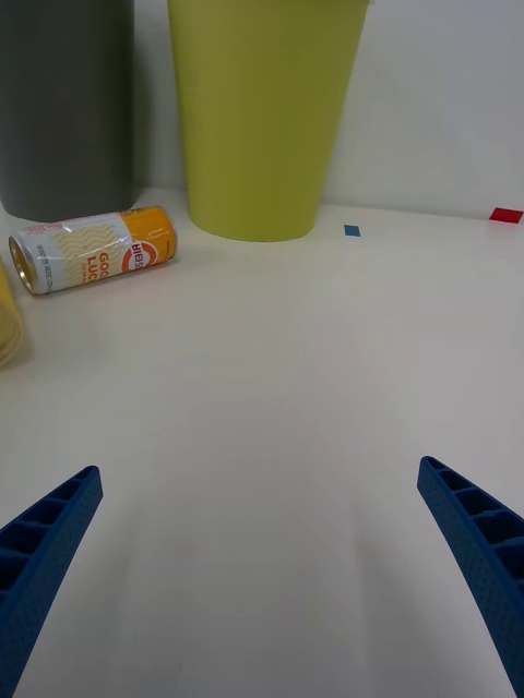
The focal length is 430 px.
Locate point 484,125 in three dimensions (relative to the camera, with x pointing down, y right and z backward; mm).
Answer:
(-298, 297, -562)

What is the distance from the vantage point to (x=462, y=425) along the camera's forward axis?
27.0 centimetres

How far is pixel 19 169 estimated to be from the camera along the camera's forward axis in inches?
17.68

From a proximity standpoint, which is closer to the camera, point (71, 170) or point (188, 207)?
point (71, 170)

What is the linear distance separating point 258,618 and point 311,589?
0.026 m

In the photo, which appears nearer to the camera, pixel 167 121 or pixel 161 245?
pixel 161 245

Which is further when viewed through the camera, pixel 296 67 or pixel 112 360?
pixel 296 67

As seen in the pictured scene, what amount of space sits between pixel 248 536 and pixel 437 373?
0.624 ft

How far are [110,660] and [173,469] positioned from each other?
8.7 centimetres

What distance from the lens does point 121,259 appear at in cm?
37.3

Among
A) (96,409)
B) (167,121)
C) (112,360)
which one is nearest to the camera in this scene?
(96,409)

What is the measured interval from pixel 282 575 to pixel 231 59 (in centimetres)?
40.8

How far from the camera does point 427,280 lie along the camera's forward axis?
442mm

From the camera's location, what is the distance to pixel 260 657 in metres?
0.159

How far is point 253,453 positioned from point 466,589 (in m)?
0.118

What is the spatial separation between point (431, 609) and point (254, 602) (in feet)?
0.244

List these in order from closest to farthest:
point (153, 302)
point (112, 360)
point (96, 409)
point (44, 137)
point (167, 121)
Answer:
1. point (96, 409)
2. point (112, 360)
3. point (153, 302)
4. point (44, 137)
5. point (167, 121)

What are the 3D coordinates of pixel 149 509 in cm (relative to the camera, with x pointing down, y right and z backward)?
(7.7, -5.3, -20.5)

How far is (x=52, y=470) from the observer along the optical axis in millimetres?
218

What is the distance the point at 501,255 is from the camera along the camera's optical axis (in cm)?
51.9

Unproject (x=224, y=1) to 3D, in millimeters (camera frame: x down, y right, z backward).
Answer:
(-290, -30, -352)

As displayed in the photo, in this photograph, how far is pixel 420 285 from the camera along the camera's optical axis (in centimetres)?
43.1

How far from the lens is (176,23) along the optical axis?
0.393 m
